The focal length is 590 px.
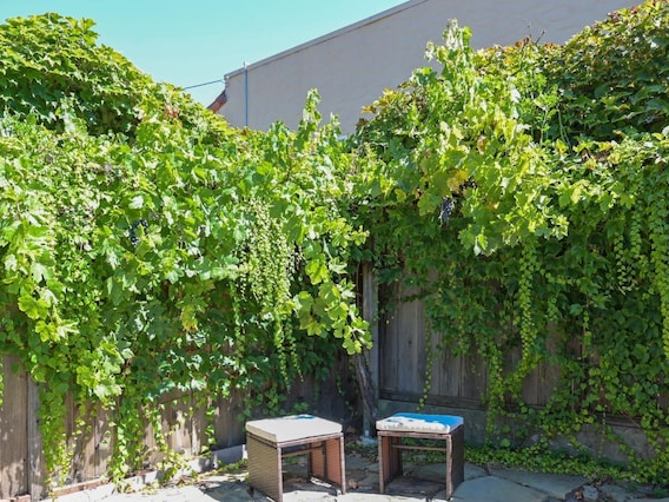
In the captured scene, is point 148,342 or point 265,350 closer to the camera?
point 148,342

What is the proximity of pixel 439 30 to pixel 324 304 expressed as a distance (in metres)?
5.84

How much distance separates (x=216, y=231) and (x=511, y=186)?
1876 millimetres

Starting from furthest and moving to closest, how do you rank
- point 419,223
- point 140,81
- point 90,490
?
point 140,81, point 419,223, point 90,490

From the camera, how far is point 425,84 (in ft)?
14.5

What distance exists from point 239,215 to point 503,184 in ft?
5.56

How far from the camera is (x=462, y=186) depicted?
13.7 ft

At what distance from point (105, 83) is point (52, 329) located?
9.08ft

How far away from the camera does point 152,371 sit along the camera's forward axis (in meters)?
3.88

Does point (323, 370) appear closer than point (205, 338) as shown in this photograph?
No

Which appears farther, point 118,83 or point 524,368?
point 118,83

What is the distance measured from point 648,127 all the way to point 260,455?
140 inches

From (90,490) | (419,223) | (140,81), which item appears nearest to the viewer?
(90,490)

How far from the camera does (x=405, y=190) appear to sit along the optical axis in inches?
166

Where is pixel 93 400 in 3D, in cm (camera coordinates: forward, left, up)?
(363, 146, -91)

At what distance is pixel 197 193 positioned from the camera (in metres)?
3.75

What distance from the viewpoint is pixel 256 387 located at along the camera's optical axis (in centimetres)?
449

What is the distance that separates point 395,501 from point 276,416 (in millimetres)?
1313

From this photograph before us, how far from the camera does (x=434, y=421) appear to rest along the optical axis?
12.1 ft

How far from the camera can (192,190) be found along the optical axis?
3792 mm

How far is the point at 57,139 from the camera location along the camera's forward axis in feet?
11.7

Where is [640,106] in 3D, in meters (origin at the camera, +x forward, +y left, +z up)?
(4.32, -2.25, 1.06)

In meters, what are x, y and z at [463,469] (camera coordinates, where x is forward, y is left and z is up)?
(3.89, -0.85, -1.44)
